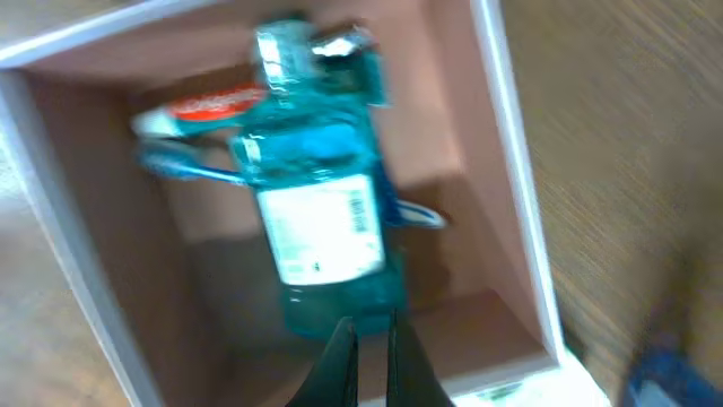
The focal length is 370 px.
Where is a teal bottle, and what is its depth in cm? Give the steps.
Position in the image: (302, 147)
Edges: (269, 23), (351, 317)
Apparent size = sqrt((351 - 269)^2 + (317 - 23)^2) = 305 px
True size: about 16.2 cm
Depth = focal length * true size / apparent size = 370 * 16.2 / 305 = 19.7 cm
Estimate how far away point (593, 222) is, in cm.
24.3
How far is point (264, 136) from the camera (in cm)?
18.7
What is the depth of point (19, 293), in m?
0.25
